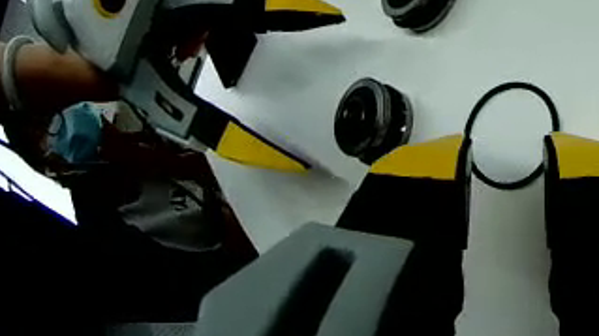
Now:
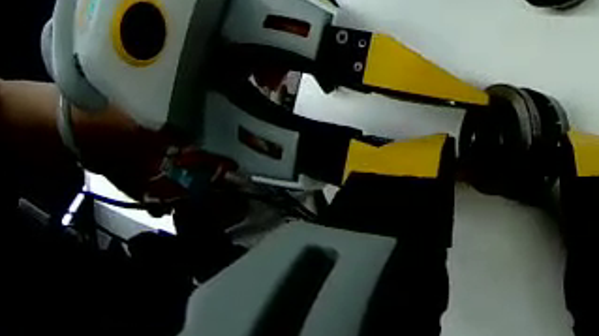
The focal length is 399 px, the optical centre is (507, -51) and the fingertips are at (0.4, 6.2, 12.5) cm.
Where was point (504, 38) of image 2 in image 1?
[373, 46]
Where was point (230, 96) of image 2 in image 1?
[154, 65]
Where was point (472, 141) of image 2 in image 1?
[343, 116]
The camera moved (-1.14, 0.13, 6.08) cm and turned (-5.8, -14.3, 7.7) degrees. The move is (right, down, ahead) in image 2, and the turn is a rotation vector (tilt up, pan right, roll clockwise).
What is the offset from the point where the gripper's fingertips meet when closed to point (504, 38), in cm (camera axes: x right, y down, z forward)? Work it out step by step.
In image 1: (373, 46)
Lens distortion: too large to triangulate
Depth: about 17.7 cm
Right of the camera = (x - centre x) * depth / focal length = (504 - 507) * 17.7 / 399 = -0.1 cm
Down from the camera = (y - centre y) * depth / focal length = (38 - (-51)) * 17.7 / 399 = 3.9 cm
From the fingertips = (right, down, depth) - fingertips = (-0.1, 3.9, 17.7) - (0.4, 6.2, 12.5) = (-0.5, -2.3, 5.2) cm
Would the fingertips close on that exact spot? no
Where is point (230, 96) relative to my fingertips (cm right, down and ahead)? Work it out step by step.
In image 1: (154, 65)
Lens distortion: too large to triangulate
Depth: about 13.3 cm
Right of the camera: about -12.0 cm
Down from the camera: about 6.3 cm
From the fingertips = (right, down, depth) - fingertips = (-12.0, 6.3, 13.3) - (0.4, 6.2, 12.5) = (-12.4, 0.1, 0.8) cm
Would the fingertips close on that exact spot? no
